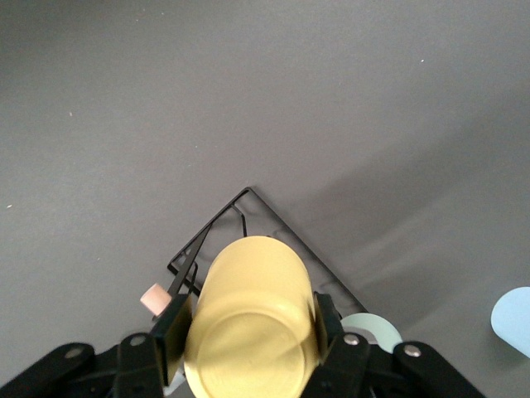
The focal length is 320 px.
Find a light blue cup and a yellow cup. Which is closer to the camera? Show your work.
Light blue cup: at (513, 318), depth ≈ 36.9 cm
Yellow cup: at (252, 307), depth ≈ 12.9 cm
Compare the depths: 12.9 < 36.9
Closer to the camera: yellow cup
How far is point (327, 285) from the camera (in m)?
0.383
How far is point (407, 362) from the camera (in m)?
0.099
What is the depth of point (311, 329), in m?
0.134
